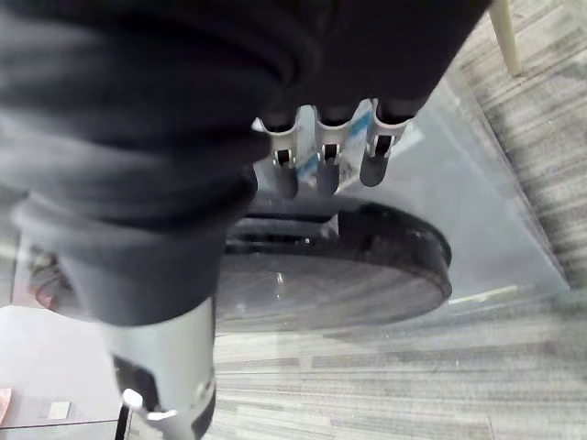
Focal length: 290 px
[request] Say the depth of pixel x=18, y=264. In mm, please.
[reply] 312
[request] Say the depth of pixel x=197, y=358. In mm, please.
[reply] 87
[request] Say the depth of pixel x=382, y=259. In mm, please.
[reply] 229
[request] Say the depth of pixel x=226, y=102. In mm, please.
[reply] 53
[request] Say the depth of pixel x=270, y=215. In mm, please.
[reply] 239
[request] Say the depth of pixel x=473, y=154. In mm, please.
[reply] 186
